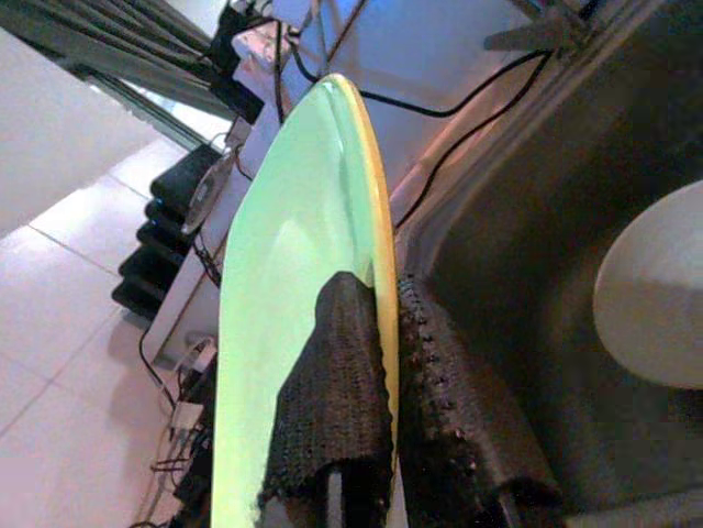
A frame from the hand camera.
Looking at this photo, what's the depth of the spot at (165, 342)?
Approximately 914 millimetres
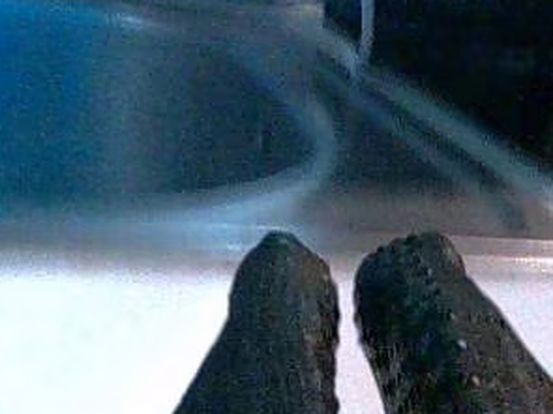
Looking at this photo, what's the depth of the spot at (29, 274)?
Approximately 172 millimetres
